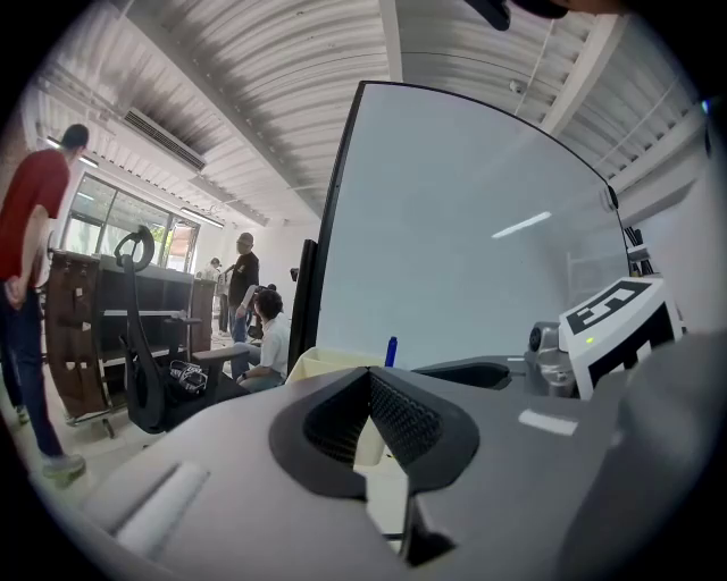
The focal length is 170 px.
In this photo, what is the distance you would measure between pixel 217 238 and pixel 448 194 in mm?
4793

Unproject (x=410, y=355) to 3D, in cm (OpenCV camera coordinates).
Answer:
(7.0, 10.3, 24.5)

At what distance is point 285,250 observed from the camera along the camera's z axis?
3270mm

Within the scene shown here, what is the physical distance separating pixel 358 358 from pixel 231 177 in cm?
368.5

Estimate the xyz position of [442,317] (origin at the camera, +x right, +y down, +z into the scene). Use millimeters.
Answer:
(120, 45, 248)

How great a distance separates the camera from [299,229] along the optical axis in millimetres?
3296

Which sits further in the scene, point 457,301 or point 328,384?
point 457,301

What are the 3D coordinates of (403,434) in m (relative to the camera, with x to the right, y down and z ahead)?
(0.020, 0.073, 0.069)

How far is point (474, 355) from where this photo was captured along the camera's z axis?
23.6 cm

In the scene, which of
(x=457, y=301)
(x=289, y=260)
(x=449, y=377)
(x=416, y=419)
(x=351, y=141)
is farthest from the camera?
(x=289, y=260)

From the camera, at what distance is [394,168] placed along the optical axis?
283 millimetres

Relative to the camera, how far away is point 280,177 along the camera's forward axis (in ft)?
7.02

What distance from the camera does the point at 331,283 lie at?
0.874ft

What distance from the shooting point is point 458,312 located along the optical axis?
247 mm

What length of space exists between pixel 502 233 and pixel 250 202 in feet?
14.16

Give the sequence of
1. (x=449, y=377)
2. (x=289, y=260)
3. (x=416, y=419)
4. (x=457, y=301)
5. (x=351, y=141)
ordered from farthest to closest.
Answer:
(x=289, y=260) → (x=351, y=141) → (x=457, y=301) → (x=449, y=377) → (x=416, y=419)

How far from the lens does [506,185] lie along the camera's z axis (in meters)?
0.27

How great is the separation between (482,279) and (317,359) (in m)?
0.29

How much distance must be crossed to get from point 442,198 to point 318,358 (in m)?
0.34

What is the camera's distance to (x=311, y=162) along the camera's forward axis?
207.7 cm

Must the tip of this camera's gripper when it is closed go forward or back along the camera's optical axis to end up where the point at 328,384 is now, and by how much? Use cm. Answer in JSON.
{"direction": "back", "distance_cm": 2.7}

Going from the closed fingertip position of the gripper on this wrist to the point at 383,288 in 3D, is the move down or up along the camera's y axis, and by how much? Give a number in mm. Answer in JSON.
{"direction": "up", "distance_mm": 53}

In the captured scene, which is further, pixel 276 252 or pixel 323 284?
pixel 276 252

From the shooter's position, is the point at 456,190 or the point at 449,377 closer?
the point at 449,377

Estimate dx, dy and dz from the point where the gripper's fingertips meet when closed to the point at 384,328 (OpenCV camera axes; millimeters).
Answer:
(22, 8, 143)

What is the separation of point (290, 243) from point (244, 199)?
1.44 meters

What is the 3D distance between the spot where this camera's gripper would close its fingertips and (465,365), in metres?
0.09
